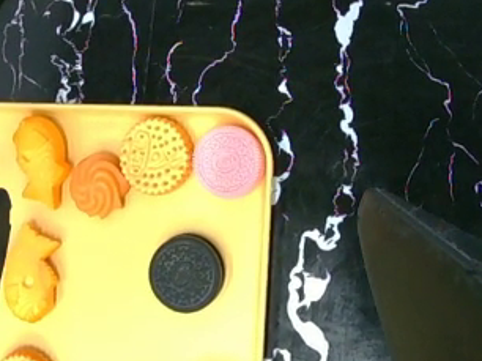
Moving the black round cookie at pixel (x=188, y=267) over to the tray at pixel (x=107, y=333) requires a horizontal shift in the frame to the left.
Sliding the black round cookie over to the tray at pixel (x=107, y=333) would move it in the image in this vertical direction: down.
